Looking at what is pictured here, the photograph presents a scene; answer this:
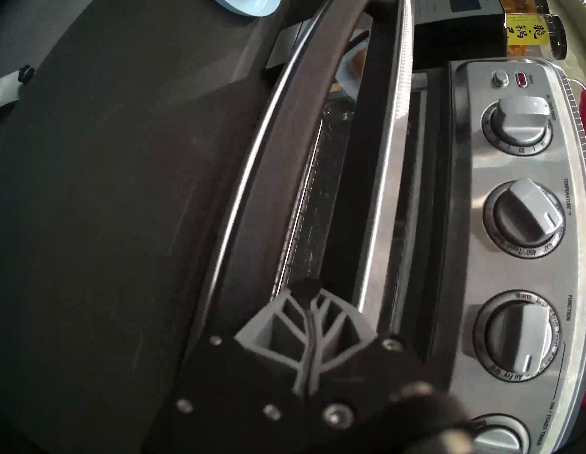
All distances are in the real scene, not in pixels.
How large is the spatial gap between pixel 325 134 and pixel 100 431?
1.295 ft

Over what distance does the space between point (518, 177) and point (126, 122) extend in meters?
0.313

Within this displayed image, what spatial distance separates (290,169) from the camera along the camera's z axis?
0.109 m

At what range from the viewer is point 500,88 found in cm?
16.0

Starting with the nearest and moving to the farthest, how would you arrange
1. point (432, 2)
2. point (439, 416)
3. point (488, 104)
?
1. point (439, 416)
2. point (488, 104)
3. point (432, 2)

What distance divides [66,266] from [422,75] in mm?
362

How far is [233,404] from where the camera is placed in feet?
0.173

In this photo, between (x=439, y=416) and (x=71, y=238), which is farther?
(x=71, y=238)

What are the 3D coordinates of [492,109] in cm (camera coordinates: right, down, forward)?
(14.7, -8.7, 15.8)

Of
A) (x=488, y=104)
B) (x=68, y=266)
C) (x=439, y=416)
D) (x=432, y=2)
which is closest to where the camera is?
(x=439, y=416)

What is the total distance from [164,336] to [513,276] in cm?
30.8

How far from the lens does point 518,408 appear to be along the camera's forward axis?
10.1 centimetres

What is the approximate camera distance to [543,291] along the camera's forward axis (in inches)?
4.50

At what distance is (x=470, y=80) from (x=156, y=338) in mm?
379

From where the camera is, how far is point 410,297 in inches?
6.71

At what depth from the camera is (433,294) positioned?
159mm

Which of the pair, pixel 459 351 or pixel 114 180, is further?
pixel 114 180

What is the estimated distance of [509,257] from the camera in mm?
130

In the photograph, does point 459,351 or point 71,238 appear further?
point 71,238

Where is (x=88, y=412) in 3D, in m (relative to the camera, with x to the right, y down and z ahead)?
(-0.194, 0.176, 0.186)

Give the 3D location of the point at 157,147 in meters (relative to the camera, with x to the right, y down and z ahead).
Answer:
(-0.134, -0.078, 0.238)

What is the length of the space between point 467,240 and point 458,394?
0.092 metres

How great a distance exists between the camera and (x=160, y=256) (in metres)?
0.250
